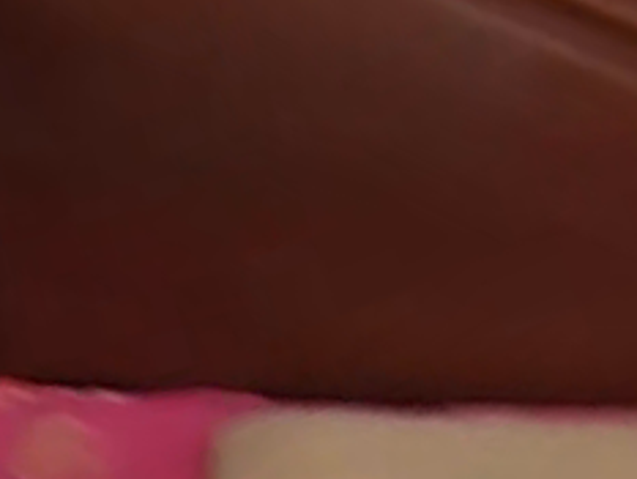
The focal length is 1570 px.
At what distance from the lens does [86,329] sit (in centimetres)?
144.6

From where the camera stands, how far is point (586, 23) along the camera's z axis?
4.228 ft

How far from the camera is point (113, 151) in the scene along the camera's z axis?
4.534 feet

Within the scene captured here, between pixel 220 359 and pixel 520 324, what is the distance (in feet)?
0.900

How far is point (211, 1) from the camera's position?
4.213 feet

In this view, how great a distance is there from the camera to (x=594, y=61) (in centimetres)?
130.4

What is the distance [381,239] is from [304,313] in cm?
10.0

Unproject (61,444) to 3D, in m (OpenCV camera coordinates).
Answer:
(-0.205, 0.163, 1.235)

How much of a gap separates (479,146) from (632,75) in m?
0.139

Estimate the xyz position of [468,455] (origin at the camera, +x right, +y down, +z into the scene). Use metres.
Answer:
(0.117, 0.169, 1.229)

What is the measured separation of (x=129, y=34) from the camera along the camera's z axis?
1315 mm

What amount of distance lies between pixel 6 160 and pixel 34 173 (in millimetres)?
29

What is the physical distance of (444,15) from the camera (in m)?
1.282

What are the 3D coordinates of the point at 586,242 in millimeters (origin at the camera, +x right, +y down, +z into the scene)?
(230, 3, 1366)

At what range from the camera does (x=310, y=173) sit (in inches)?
54.13

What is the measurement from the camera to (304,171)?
1374mm

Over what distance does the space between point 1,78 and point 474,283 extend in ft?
1.495

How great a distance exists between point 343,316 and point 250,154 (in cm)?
17.3
